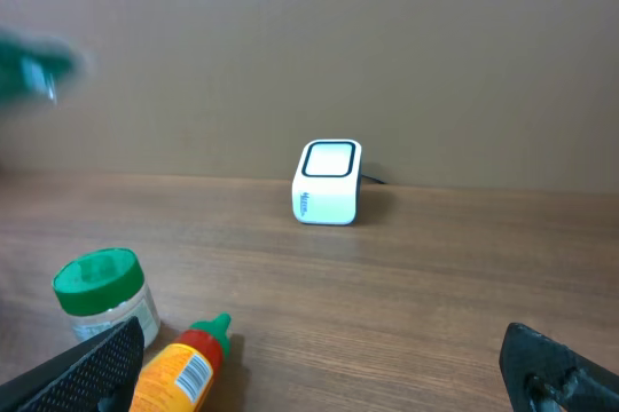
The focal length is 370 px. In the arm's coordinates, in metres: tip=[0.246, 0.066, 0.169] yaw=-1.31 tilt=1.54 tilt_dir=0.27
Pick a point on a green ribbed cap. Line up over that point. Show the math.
Green ribbed cap: at (98, 282)
Going straight down, the gripper lands: below the picture
Error right in the picture ≈ -0.189 m
Error up in the picture ≈ 0.167 m
Picture right, in the arm's axes = (cos(yaw), sin(yaw)) = (cos(-1.31), sin(-1.31)) = (0.258, -0.966)
Picture up, in the arm's axes = (-sin(yaw), cos(yaw)) = (0.966, 0.258)
Move = error right * picture right + error up * picture up = -0.189 * (0.258, -0.966) + 0.167 * (0.966, 0.258) = (0.113, 0.226) m
Target = tip + move = (0.246, 0.066) + (0.113, 0.226) = (0.359, 0.292) m
Length of the move = sqrt(0.113^2 + 0.226^2) = 0.253 m
Lined up to begin with (within 0.02 m)? 0.253 >= 0.02, so no
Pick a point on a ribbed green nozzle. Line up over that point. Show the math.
Ribbed green nozzle: at (214, 326)
Going straight down, the gripper lands: below the picture
Error right in the picture ≈ -0.103 m
Error up in the picture ≈ 0.165 m
Picture right, in the arm's axes = (cos(yaw), sin(yaw)) = (cos(-1.31), sin(-1.31)) = (0.258, -0.966)
Picture up, in the arm's axes = (-sin(yaw), cos(yaw)) = (0.966, 0.258)
Move = error right * picture right + error up * picture up = -0.103 * (0.258, -0.966) + 0.165 * (0.966, 0.258) = (0.133, 0.142) m
Target = tip + move = (0.246, 0.066) + (0.133, 0.142) = (0.379, 0.208) m
Length of the move = sqrt(0.133^2 + 0.142^2) = 0.195 m
Lined up to begin with (within 0.02 m)? 0.195 >= 0.02, so no
